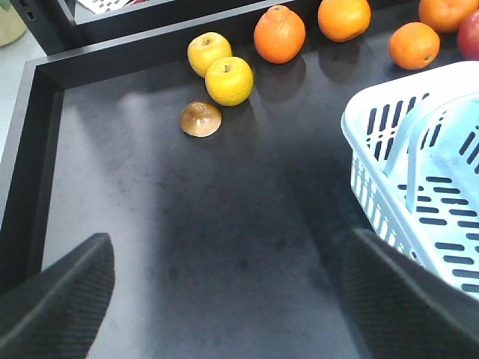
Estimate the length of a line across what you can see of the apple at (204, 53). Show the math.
Real size ≈ 7.7 cm
Opposite edges: (190, 64), (225, 38)
Apparent size = √((225 − 190)² + (64 − 38)²) = 44 px
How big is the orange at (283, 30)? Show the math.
Real size ≈ 9.0 cm
Opposite edges: (260, 54), (298, 16)
Apparent size = √((298 − 260)² + (54 − 16)²) = 54 px
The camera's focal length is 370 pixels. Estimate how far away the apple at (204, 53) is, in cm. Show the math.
Depth = focal length × real size ÷ apparent size = 370 × 7.7 ÷ 44 = 64.8 cm
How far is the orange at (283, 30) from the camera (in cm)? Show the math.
Depth = focal length × real size ÷ apparent size = 370 × 9.0 ÷ 54 = 61.7 cm
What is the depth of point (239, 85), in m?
0.607
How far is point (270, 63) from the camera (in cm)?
70.1
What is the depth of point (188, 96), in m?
0.681
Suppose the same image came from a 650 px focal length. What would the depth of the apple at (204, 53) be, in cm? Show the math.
Depth = focal length × real size ÷ apparent size = 650 × 7.7 ÷ 44 = 113.8 cm
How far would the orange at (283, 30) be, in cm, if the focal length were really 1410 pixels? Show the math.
Depth = focal length × real size ÷ apparent size = 1410 × 9.0 ÷ 54 = 235.0 cm
